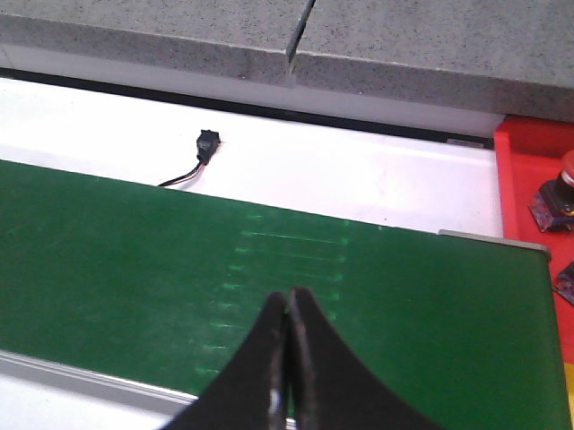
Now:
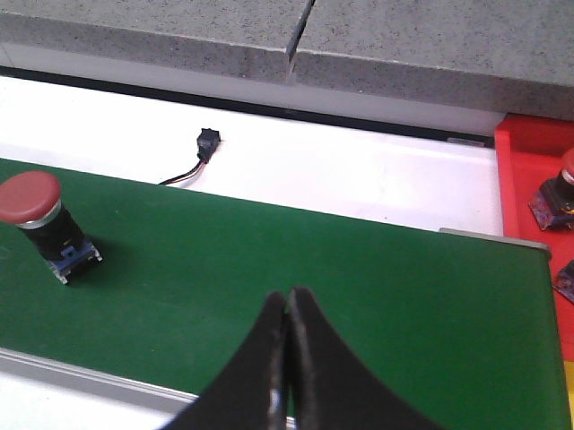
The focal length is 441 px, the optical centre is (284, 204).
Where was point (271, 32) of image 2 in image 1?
[271, 34]
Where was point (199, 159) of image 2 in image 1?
[199, 161]
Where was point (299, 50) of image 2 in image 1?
[298, 52]
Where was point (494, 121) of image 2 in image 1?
[494, 122]
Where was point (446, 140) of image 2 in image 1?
[445, 141]
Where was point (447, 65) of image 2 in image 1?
[446, 67]
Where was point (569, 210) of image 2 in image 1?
[568, 212]
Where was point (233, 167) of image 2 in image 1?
[232, 168]
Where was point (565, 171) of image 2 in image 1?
[565, 173]
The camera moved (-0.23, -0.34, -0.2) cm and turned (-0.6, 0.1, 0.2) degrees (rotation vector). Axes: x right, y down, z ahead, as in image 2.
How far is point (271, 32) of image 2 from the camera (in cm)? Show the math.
Match in image 1: (271, 34)
Lens distortion: small
With the camera's turn undone = (271, 34) rotated by (0.6, -0.1, -0.2) degrees = (270, 29)
Shift in y = 29 − 32 = -3 px, too small to triangulate
Estimated depth ≈ 44.6 cm
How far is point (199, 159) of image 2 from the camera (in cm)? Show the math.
Match in image 1: (199, 161)
Lens distortion: small
With the camera's turn undone = (199, 161) rotated by (0.6, -0.1, -0.2) degrees = (198, 157)
Shift in y = 157 − 159 = -2 px, too small to triangulate
Estimated depth ≈ 46.6 cm
